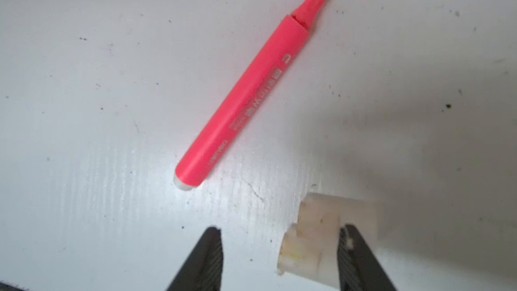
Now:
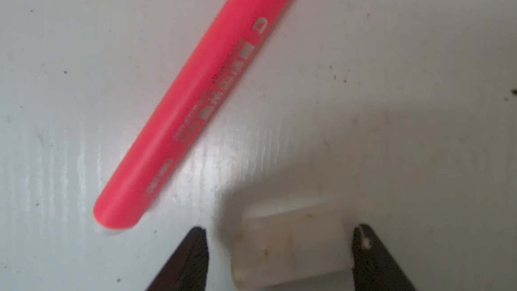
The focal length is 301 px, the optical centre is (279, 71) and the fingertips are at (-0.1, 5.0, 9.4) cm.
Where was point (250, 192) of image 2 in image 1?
[275, 167]
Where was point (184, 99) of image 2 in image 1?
[236, 103]
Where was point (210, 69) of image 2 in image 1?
[254, 85]
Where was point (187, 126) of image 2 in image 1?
[237, 119]
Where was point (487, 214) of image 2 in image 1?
[432, 187]
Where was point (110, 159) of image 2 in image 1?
[183, 141]
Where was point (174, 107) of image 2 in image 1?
[230, 108]
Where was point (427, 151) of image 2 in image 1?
[392, 143]
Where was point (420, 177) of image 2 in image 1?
[388, 161]
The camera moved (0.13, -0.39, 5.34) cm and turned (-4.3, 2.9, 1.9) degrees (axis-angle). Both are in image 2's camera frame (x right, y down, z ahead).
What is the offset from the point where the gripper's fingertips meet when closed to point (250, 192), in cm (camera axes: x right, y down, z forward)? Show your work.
Same point in image 1: (275, 167)
Lens distortion: small
Corrected for the turn = (275, 167) rotated by (4.3, -2.9, -1.9) degrees = (263, 143)
Shift in y = 143 - 192 = -49 px
Pixels from centre = 143 - 71 = 72 px
Depth = (focal length * move down - pixels from centre * move ahead) / shift = (301 * (-0.39) - 72 * 5.34) / (-49) = (-117.39 - 384.48) / (-49) = -501.87 / (-49) = 10.2 cm
Right of the camera: about -1.0 cm
Down from the camera: about 3.8 cm
Offset = (right, down, depth) - fingertips = (-1.0, 3.8, 10.2) - (-0.1, 5.0, 9.4) = (-0.9, -1.2, 0.8) cm
Between the fingers? maybe
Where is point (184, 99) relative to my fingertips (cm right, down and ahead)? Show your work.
Same point in image 1: (236, 103)
Lens distortion: small
Corrected for the turn = (236, 103) rotated by (4.3, -2.9, -1.9) degrees = (221, 82)
Shift in x = 221 - 184 = 37 px
Pixels from centre = 221 - 279 = -58 px
Depth = (focal length * move right - pixels from centre * move ahead) / shift = (301 * 0.13 - (-58) * 5.34) / 37 = (39.13 - (-309.72)) / 37 = 348.85 / 37 = 9.4 cm
Right of the camera = (x - centre x) * depth / focal length = (184 - 279) * 9.4 / 301 = -3.0 cm
Down from the camera = (y - centre y) * depth / focal length = (99 - 71) * 9.4 / 301 = 0.9 cm
Offset = (right, down, depth) - fingertips = (-3.0, 0.9, 9.4) - (-0.1, 5.0, 9.4) = (-2.9, -4.1, 0.0) cm
Between the fingers? no
